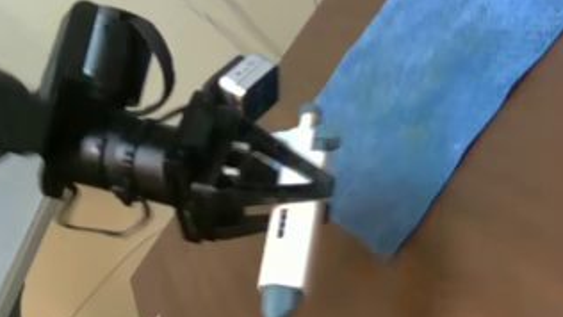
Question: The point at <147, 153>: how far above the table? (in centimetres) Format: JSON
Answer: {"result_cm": 23.8}

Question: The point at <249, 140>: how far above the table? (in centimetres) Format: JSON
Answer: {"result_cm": 19.0}

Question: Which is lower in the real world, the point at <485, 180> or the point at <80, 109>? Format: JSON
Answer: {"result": "point at <485, 180>"}

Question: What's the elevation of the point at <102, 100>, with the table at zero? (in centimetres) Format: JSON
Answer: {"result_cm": 27.5}

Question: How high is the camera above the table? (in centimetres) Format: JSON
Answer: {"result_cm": 33.7}

